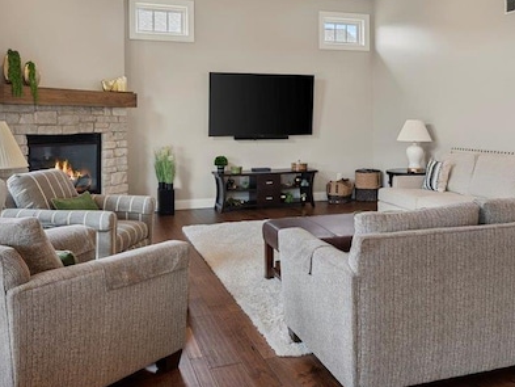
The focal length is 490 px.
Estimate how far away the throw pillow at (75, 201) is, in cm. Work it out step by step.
Opposite edges: (51, 201), (96, 201)
Real size ≈ 33.2 cm
Size in pixels = 96 - 51 = 45 px
Depth = focal length × real size / size in pixels = 490 × 33.2 / 45 = 361.5 cm
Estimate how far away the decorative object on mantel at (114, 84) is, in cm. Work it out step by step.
Opposite edges: (101, 83), (127, 83)
Real size ≈ 31.2 cm
Size in pixels = 127 - 101 = 26 px
Depth = focal length × real size / size in pixels = 490 × 31.2 / 26 = 588.0 cm
